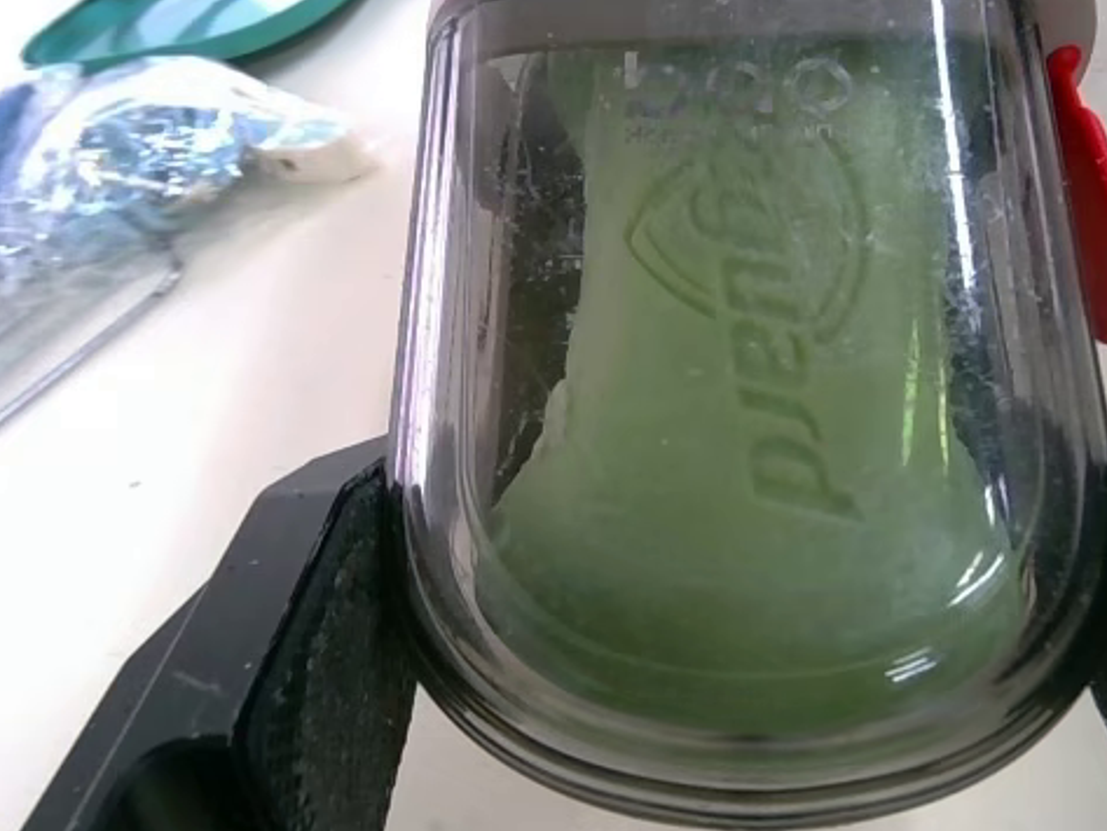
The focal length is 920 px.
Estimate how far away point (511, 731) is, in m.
0.07
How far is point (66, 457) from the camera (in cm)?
25.3
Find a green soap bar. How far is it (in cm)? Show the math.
Location: (747, 541)
Edge pixels: (735, 55), (754, 734)
Size in pixels = √((754 - 735)² + (734 - 55)²) = 679 px
Real size ≈ 5.9 cm
Depth = focal length × real size / size in pixels = 920 × 5.9 / 679 = 8.0 cm
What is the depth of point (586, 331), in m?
0.08
